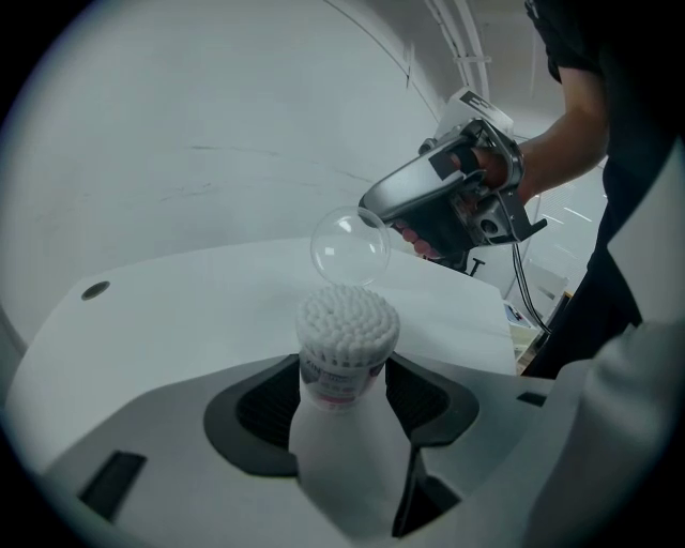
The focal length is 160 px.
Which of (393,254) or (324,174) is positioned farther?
(324,174)

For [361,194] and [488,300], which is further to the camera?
[361,194]

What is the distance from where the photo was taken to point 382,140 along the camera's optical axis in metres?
0.858

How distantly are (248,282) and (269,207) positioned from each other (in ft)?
1.530

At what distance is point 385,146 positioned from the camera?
0.898 meters

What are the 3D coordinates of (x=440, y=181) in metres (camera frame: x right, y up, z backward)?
(0.068, 0.065, -0.092)

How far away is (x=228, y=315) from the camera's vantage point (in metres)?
0.177

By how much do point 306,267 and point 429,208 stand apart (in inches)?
10.45

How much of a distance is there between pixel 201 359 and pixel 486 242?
0.312 meters

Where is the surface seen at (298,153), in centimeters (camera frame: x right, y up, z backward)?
(-18.7, 51.5, -57.6)

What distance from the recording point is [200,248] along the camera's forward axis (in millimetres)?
467

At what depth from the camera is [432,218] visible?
0.143 meters

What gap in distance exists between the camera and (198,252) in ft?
1.044

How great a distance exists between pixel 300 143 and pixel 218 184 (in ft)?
1.216

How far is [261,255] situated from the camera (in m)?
0.358

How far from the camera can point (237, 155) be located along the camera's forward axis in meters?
0.431

